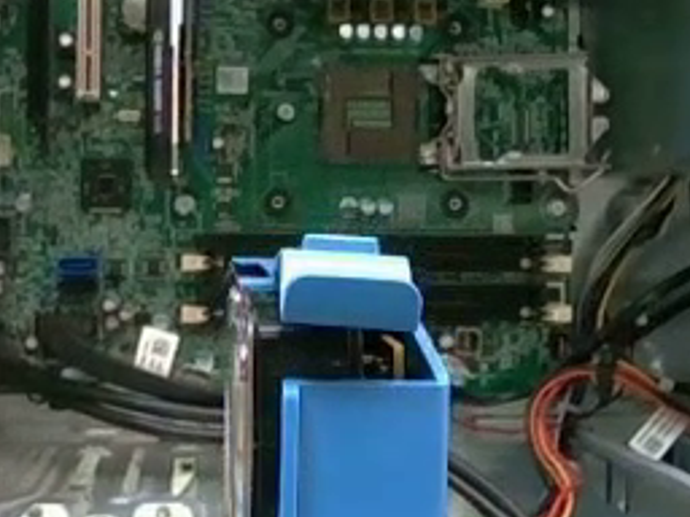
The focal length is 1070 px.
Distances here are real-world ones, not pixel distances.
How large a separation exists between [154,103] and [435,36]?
5.55 inches

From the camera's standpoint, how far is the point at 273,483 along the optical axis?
0.129 meters

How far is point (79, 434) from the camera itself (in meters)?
0.441

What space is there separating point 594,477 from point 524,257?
0.093m

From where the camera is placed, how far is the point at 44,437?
0.439 m

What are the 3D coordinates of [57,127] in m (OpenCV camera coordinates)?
(-0.119, -0.054, 0.430)

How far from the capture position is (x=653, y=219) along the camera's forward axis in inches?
17.76

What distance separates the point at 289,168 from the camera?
44.5 centimetres

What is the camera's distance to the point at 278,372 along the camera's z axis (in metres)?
0.128

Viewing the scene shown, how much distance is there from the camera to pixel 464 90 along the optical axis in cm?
44.7

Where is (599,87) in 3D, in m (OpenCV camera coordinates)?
(0.100, -0.068, 0.430)

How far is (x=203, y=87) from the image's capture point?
0.440 metres

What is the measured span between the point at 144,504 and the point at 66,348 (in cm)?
8.3

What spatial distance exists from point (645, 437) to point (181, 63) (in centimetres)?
22.4

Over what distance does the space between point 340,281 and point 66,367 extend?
0.280 m

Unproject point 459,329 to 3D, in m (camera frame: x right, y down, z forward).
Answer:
(0.047, 0.029, 0.451)

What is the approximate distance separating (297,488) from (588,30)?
0.375 m

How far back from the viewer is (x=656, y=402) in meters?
0.430
